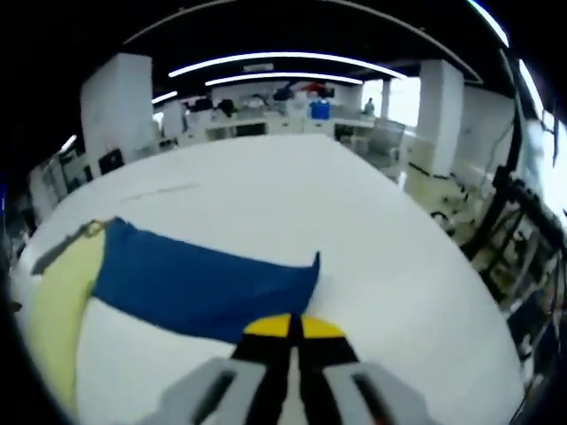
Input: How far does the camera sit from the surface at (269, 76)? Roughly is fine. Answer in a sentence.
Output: Along the camera's viewing axis, the surface at (269, 76) is 4.61 m out.
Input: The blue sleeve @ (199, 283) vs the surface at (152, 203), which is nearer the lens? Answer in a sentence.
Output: Looking at the blue sleeve @ (199, 283) and the surface at (152, 203), what sits nearer the lens is the blue sleeve @ (199, 283).
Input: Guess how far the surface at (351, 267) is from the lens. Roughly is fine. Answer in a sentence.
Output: The range from the camera to the surface at (351, 267) is 0.19 m.
